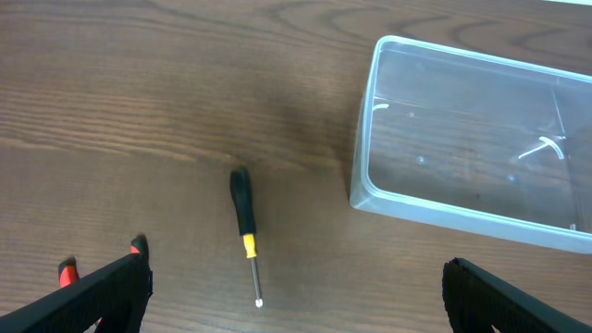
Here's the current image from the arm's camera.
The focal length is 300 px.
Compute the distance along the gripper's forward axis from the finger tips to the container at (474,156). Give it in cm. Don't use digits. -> Twenty-eight centimetres.
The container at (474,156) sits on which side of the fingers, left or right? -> Right.
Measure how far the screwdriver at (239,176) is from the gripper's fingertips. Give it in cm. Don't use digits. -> Twenty-six centimetres.
